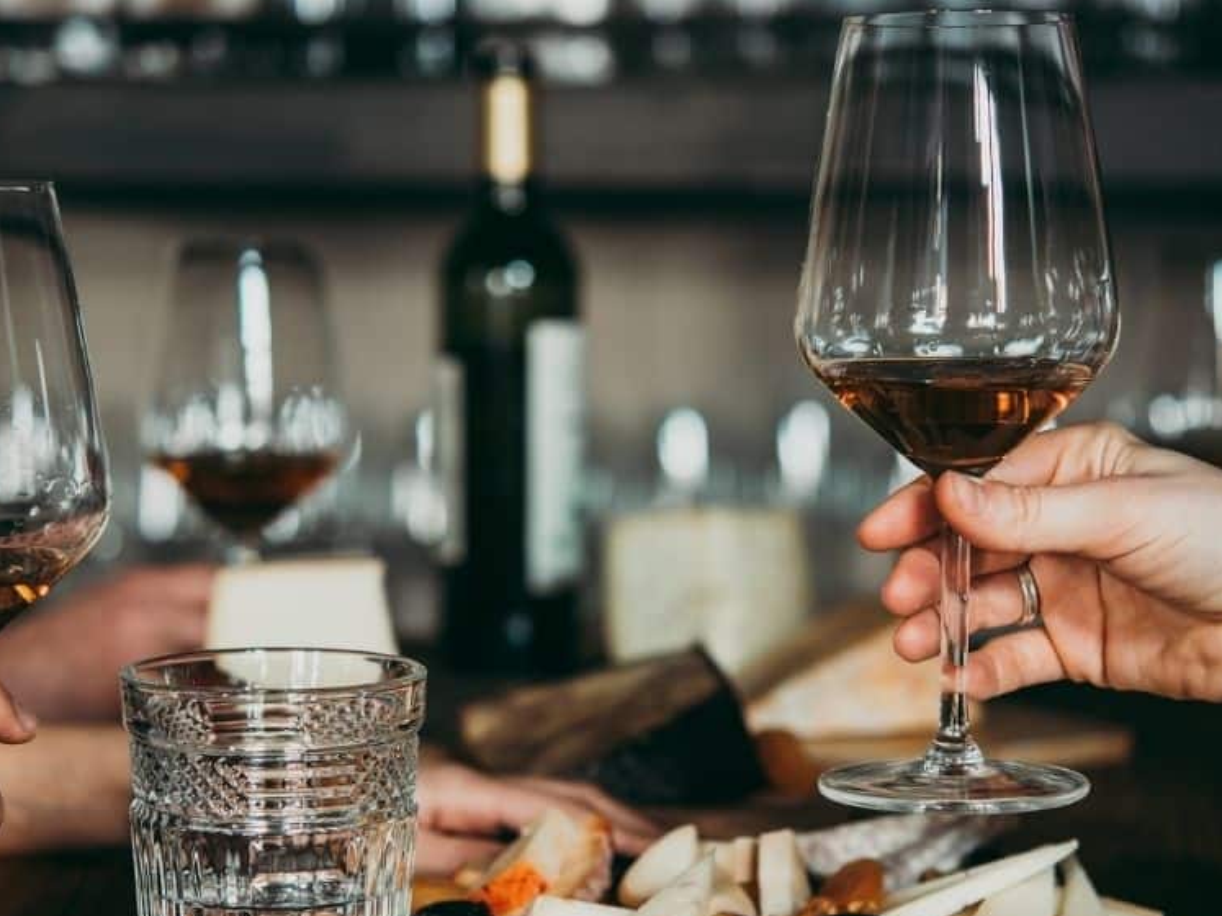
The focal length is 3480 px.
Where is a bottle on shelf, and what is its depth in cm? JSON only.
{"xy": [507, 404], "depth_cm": 162.1}
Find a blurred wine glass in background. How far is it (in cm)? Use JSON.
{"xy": [249, 388], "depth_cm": 152.4}
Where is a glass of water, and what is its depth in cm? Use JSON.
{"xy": [274, 843], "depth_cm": 90.7}
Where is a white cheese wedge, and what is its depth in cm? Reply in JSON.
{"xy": [967, 889], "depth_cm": 97.4}
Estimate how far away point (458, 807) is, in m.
1.093
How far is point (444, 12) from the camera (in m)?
1.982
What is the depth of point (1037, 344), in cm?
95.0
